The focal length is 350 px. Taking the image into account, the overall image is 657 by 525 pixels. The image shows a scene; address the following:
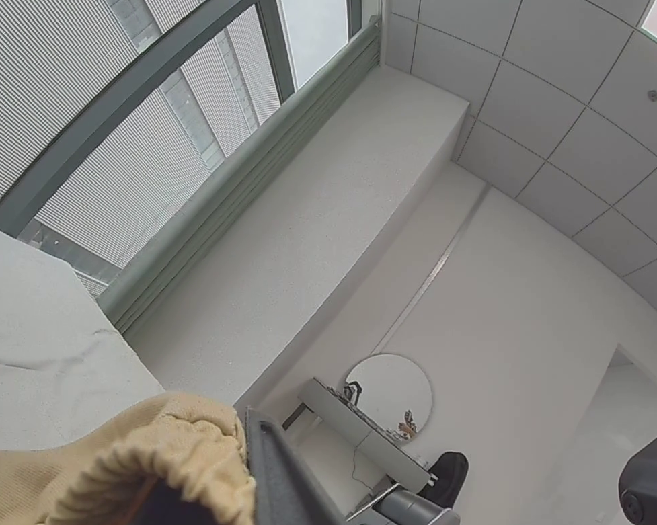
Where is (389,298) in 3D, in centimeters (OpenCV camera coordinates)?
(46.6, 27.6, 273.5)

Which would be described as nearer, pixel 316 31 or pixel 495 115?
pixel 316 31

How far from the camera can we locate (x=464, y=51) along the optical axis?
211.3cm

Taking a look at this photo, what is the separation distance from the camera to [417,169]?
7.608 ft

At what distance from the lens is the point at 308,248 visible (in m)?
2.13

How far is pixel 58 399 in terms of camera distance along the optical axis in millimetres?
563

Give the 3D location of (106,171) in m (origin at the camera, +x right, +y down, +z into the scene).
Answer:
(-0.933, -0.388, 1.250)

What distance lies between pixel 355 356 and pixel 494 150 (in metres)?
1.93

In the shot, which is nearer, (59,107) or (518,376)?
(59,107)

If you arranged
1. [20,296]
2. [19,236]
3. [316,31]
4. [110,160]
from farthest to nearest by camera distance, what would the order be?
[316,31], [110,160], [19,236], [20,296]

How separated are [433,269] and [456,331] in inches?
19.89

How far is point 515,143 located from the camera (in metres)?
2.52

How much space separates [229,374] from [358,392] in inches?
41.67

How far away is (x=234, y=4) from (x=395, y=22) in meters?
1.40

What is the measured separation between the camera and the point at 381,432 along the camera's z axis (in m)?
2.27

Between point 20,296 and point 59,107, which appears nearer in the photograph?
point 20,296

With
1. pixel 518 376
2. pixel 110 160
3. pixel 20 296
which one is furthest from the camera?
pixel 518 376

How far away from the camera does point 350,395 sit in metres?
2.52

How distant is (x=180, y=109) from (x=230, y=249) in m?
0.94

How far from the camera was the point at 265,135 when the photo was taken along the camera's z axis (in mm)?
1926

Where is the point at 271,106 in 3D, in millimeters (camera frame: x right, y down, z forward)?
(-323, -972, 2033)

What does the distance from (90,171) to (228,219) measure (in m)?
0.98

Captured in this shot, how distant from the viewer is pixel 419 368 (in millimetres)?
2599
